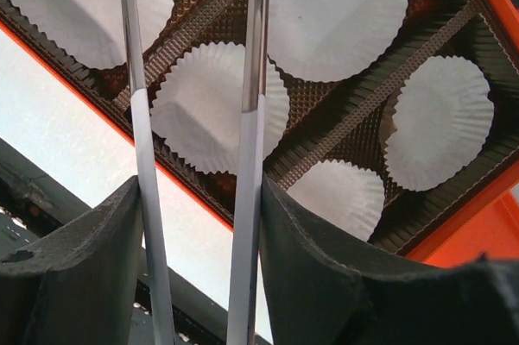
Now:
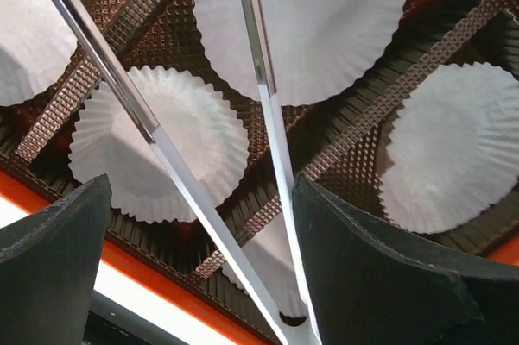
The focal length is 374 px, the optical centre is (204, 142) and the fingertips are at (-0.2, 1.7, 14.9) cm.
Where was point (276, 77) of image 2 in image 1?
[310, 60]
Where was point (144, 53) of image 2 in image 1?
[213, 36]
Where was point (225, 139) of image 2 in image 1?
[267, 108]
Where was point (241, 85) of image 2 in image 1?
[285, 65]
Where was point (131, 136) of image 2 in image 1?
[191, 104]
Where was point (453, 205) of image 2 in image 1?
[435, 170]
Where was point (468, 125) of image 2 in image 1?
[445, 108]
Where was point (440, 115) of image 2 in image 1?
[426, 99]
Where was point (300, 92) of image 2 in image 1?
[328, 72]
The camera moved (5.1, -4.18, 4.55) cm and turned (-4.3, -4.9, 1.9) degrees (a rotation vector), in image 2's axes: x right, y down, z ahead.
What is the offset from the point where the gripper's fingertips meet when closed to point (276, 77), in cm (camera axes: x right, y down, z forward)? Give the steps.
In image 1: (310, 60)
Lens distortion: small
With the camera's turn undone = (310, 60) rotated by (4.3, 4.9, -1.9) degrees = (345, 23)
Shift in x = 345 - 276 = 69 px
Pixels from centre = 345 - 204 = 141 px
Depth = (focal length * move right - pixels from centre * move ahead) / shift = (374 * 5.1 - 141 * 4.55) / 69 = (1907.4 - 641.55) / 69 = 1265.85 / 69 = 18.3 cm
Right of the camera = (x - centre x) * depth / focal length = (276 - 204) * 18.3 / 374 = 3.5 cm
Down from the camera = (y - centre y) * depth / focal length = (77 - 142) * 18.3 / 374 = -3.2 cm
Offset = (right, down, depth) - fingertips = (3.5, -3.2, 18.3) - (-0.2, 1.7, 14.9) = (3.7, -4.9, 3.4) cm
If I closed now, would that point be between the fingertips? no
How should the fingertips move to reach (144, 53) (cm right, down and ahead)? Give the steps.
In image 1: (213, 36)
Lens distortion: small
With the camera's turn undone = (213, 36) rotated by (4.3, 4.9, -1.9) degrees = (242, 3)
Shift in x = 242 - 144 = 98 px
Pixels from centre = 242 - 204 = 38 px
Depth = (focal length * move right - pixels from centre * move ahead) / shift = (374 * 5.1 - 38 * 4.55) / 98 = (1907.4 - 172.9) / 98 = 1734.5 / 98 = 17.7 cm
Right of the camera = (x - centre x) * depth / focal length = (144 - 204) * 17.7 / 374 = -2.8 cm
Down from the camera = (y - centre y) * depth / focal length = (53 - 142) * 17.7 / 374 = -4.2 cm
Offset = (right, down, depth) - fingertips = (-2.8, -4.2, 17.7) - (-0.2, 1.7, 14.9) = (-2.6, -5.9, 2.8) cm
If I closed now, would that point be between the fingertips? no
